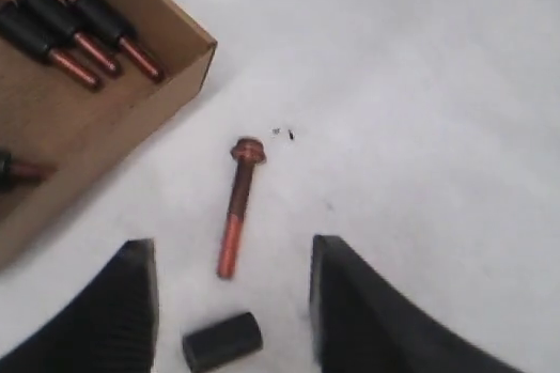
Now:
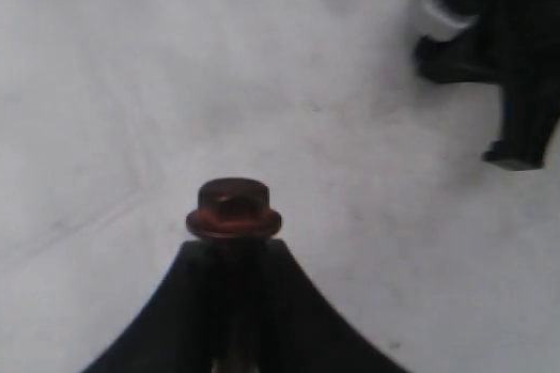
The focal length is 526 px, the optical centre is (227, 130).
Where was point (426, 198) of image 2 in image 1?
out of view
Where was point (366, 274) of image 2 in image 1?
out of view
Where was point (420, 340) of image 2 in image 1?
out of view
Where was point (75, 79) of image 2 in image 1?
out of view
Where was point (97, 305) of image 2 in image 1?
out of view
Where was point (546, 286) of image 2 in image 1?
out of view
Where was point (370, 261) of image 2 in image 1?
out of view
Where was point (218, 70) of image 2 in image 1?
out of view
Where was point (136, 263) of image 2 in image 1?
out of view
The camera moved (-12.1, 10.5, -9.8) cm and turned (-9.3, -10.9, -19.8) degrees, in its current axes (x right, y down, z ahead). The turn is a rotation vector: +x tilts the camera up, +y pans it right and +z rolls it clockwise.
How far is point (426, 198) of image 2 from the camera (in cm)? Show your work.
Same point in image 1: out of view, so can't triangulate
Depth ≈ 34.1 cm
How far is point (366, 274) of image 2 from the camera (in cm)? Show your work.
Same point in image 1: out of view, so can't triangulate
Depth ≈ 32.5 cm
